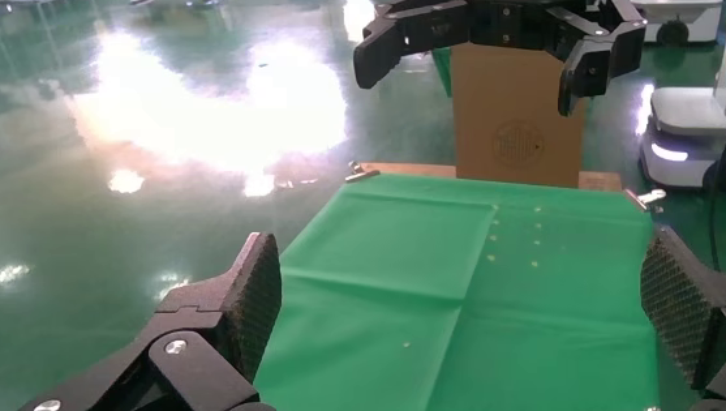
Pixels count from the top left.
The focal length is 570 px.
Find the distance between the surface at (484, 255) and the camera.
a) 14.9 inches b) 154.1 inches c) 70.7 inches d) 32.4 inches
d)
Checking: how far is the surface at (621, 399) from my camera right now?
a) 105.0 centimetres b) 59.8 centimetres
b)
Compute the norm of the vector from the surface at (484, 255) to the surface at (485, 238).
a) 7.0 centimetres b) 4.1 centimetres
b)
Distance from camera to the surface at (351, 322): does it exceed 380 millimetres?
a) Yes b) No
a)
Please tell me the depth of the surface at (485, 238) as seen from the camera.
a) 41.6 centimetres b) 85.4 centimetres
b)
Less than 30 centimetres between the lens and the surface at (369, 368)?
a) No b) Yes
a)
